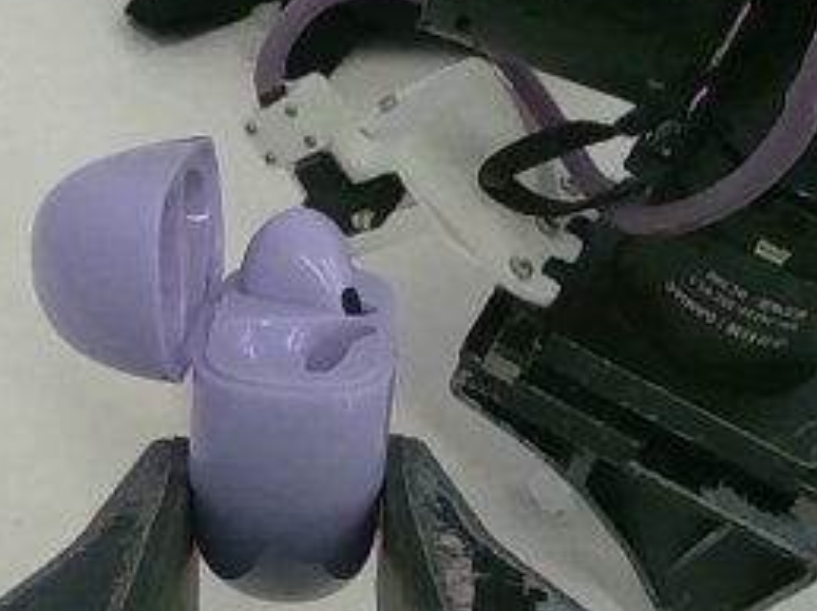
Operator: Please work out how wide the lid at (131,235) is.
Robot: 0.020 m
Operator: depth from camera for the lavender charging case at (277,340)
Options: 0.251 m | 0.059 m | 0.121 m
Robot: 0.121 m
Operator: What's the range from the camera to the lid at (131,235)?
Options: 0.482 m | 0.239 m | 0.971 m | 0.119 m
Robot: 0.119 m
Operator: Measure the lid at (131,235) to the lavender charging case at (277,340), straight line.
Robot: 0.017 m
